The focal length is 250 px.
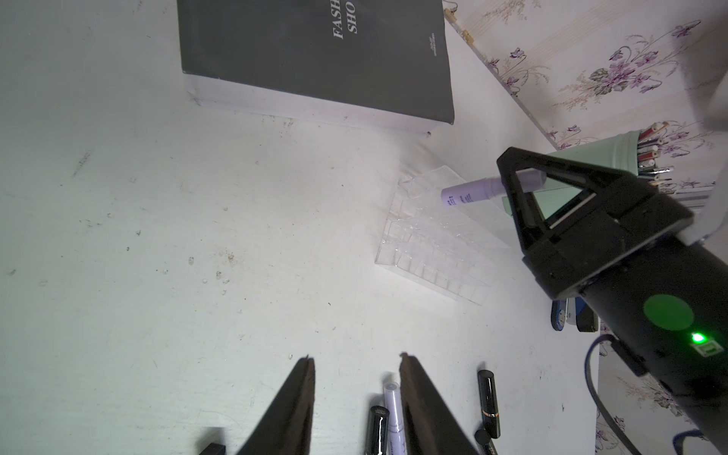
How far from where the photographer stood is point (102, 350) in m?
0.167

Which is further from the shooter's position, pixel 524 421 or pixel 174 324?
pixel 524 421

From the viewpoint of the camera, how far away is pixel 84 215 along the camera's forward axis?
6.58 inches

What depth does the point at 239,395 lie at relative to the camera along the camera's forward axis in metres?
0.206

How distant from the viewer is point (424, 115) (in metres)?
0.279

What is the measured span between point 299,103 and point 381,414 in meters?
0.290

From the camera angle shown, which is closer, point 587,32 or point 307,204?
point 307,204

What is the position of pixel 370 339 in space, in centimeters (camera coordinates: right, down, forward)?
(1.2, 11.6, 27.4)

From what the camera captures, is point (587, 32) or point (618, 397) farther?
point (618, 397)

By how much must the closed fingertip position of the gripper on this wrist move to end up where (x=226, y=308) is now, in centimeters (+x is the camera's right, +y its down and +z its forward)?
(-10.7, 1.3, 11.1)

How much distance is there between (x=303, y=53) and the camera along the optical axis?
211mm

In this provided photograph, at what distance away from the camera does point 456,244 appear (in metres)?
0.352

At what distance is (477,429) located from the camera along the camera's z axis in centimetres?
35.3

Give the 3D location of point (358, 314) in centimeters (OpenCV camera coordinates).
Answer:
(-0.1, 8.9, 26.8)

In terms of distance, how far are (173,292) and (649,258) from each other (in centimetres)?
29.0

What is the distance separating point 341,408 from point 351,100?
0.276 m

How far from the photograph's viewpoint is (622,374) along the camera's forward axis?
62.1 cm

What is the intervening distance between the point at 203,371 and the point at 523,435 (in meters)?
0.489

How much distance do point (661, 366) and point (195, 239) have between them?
0.286 m

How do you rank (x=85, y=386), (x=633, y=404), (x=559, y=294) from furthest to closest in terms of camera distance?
(x=633, y=404)
(x=85, y=386)
(x=559, y=294)

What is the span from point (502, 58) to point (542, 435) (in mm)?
622

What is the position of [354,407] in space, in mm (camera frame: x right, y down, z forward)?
(-5, 174, 259)

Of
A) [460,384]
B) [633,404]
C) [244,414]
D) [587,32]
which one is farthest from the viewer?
[633,404]

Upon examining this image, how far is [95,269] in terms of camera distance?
0.168m

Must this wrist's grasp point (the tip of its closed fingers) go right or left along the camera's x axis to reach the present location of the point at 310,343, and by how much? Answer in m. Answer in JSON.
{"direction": "left", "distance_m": 0.046}

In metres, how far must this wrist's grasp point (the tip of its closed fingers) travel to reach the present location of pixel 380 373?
0.210

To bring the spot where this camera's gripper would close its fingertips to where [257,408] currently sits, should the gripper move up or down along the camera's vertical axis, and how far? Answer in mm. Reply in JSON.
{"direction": "down", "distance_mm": 94}
